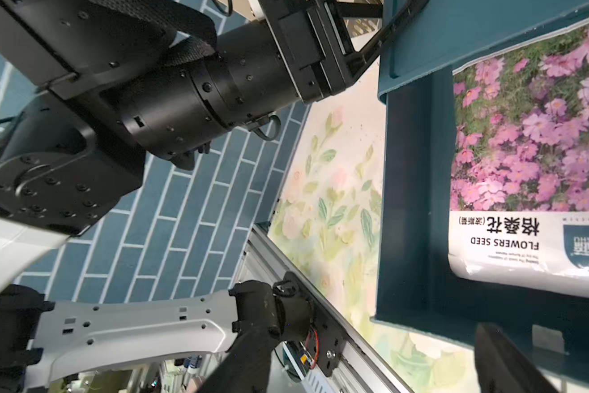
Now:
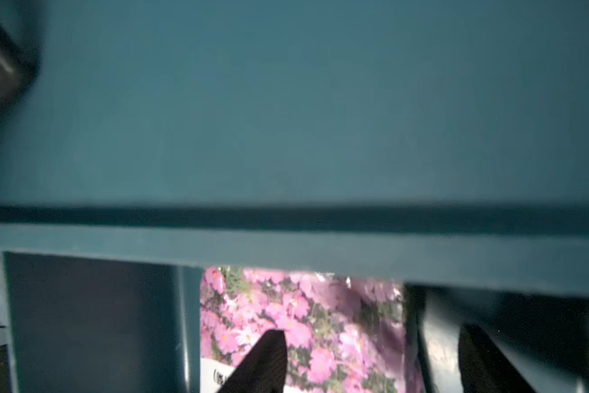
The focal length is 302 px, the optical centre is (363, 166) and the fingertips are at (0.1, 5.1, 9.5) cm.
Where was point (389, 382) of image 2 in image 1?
out of view
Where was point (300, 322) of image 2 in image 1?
[530, 162]
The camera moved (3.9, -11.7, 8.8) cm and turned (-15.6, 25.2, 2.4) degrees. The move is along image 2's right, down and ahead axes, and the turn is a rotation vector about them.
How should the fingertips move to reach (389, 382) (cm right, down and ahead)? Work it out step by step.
Same point in image 1: out of view, so can't triangulate
Depth by eye: about 10.3 cm
Right of the camera: about 0.9 cm
Down from the camera: about 6.9 cm
From the fingertips = (right, down, depth) - fingertips = (0.9, 6.9, 10.3) - (0.1, 5.1, 9.5) = (0.8, 1.8, 0.8) cm
Between the fingers? no
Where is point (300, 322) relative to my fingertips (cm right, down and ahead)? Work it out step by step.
Same point in image 1: (530, 162)
Lens distortion: small
With the camera's turn undone = (530, 162) rotated by (15.6, -25.2, -2.4) degrees = (384, 78)
Parallax in y = 78 - 322 = -244 px
Pixels from centre = 78 - 166 = -88 px
Depth = (focal length * move down - pixels from centre * move ahead) / parallax = (302 * (-11.7) - (-88) * 8.8) / (-244) = (-3533.4 - (-774.4)) / (-244) = -2759 / (-244) = 11.3 cm
Right of the camera: about -2.4 cm
Down from the camera: about 5.4 cm
From the fingertips = (right, down, depth) - fingertips = (-2.4, 5.4, 11.3) - (0.1, 5.1, 9.5) = (-2.5, 0.3, 1.8) cm
Between the fingers? maybe
